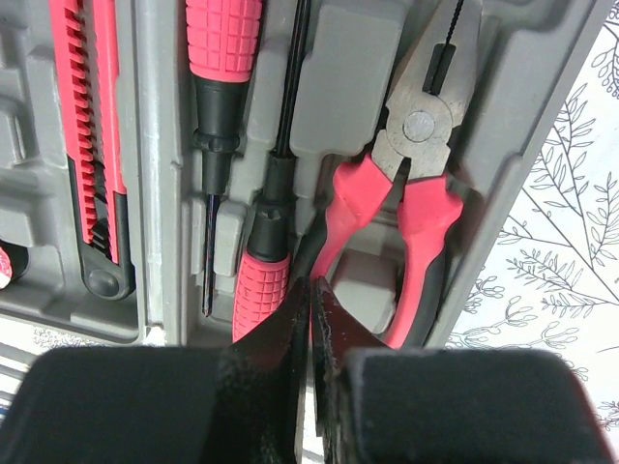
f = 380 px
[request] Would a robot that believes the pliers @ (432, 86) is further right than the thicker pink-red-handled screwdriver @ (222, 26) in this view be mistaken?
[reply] no
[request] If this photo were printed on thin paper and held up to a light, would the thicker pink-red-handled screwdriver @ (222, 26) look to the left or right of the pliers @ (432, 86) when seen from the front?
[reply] left
